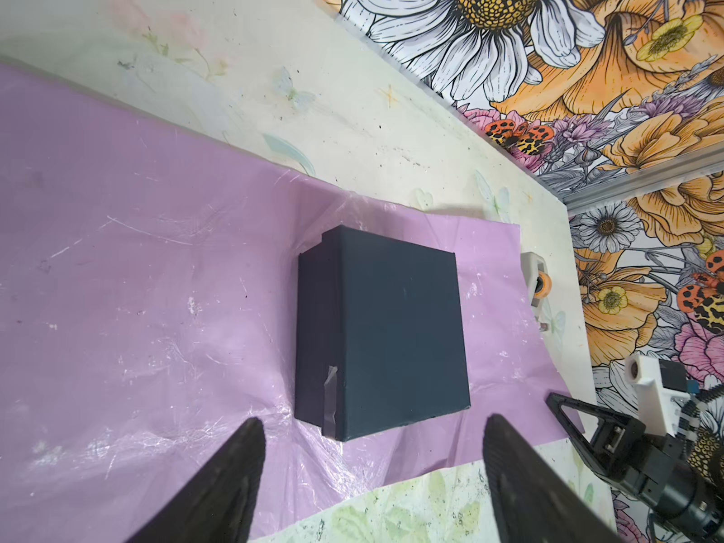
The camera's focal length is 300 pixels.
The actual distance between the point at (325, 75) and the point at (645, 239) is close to 76 centimeters.
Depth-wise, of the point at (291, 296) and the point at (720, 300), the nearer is the point at (291, 296).
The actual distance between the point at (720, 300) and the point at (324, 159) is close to 77 centimeters.
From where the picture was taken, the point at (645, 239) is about 65 centimeters away.
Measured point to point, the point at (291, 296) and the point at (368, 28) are 37 centimeters apart.
